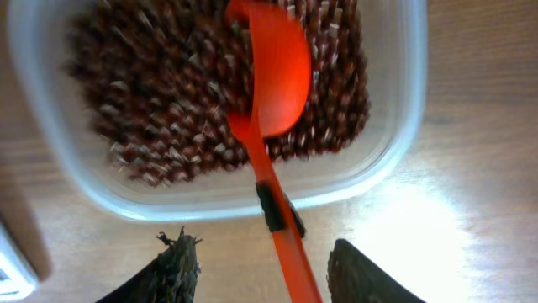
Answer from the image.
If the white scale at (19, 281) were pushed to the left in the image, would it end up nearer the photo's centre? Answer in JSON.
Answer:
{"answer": "no"}
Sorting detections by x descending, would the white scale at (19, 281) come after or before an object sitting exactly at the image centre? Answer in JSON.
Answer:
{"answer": "after"}
